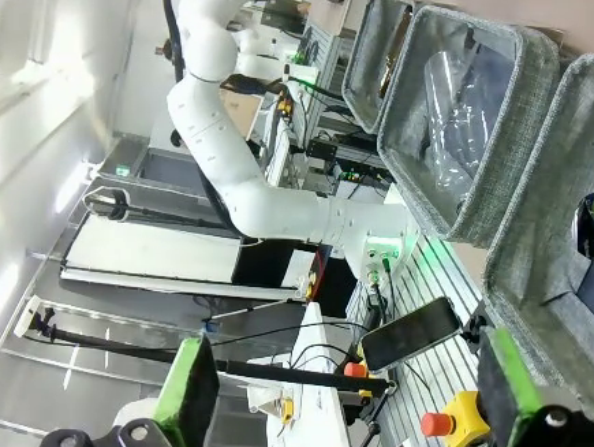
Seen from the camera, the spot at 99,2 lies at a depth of 13 feet.
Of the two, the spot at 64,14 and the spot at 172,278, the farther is the spot at 172,278.
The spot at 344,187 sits 9 feet from the camera.
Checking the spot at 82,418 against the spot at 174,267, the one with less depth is the spot at 82,418.
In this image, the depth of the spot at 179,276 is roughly 13 feet.
